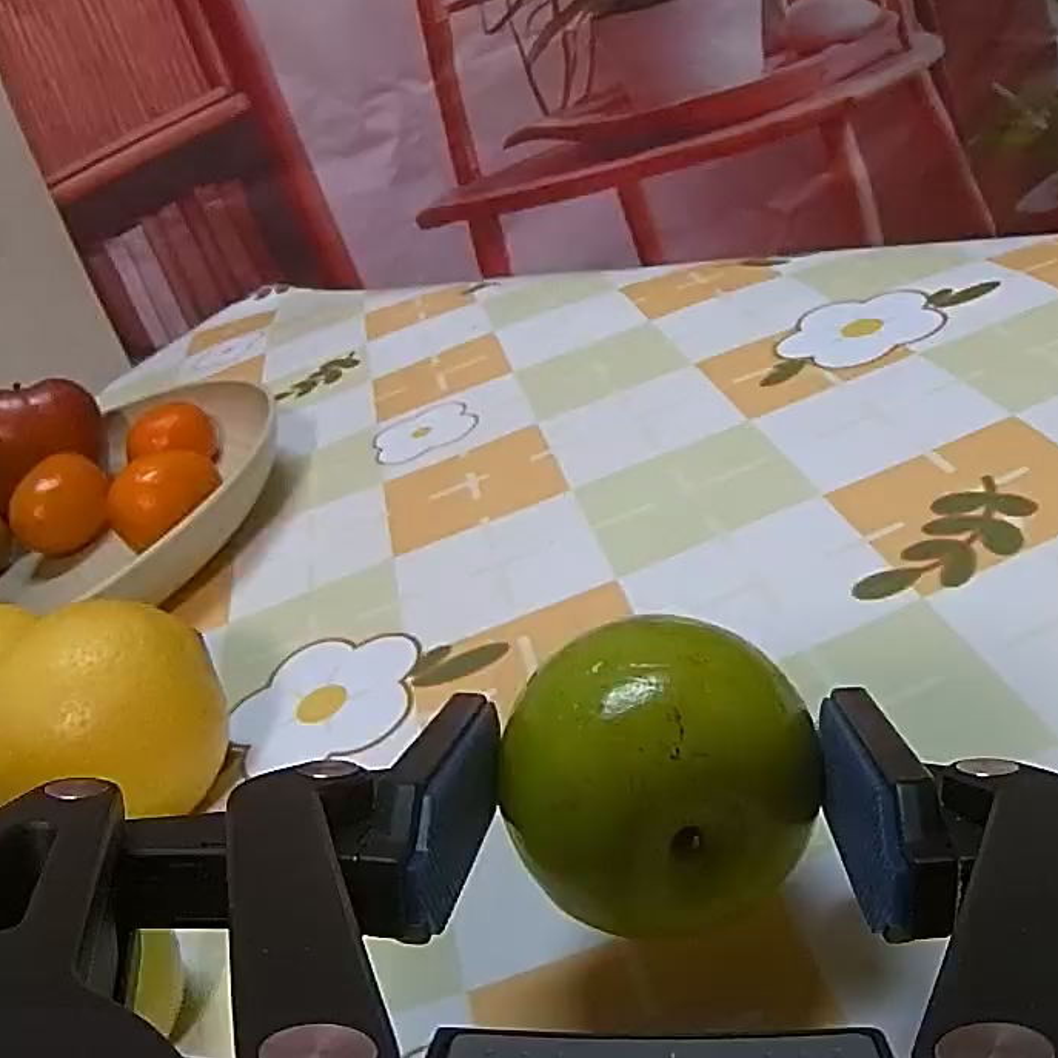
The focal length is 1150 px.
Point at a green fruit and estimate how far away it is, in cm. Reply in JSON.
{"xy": [655, 764], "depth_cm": 13.0}
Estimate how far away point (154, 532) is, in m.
0.35
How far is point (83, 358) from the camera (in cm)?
116.4
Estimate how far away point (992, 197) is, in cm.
99.8
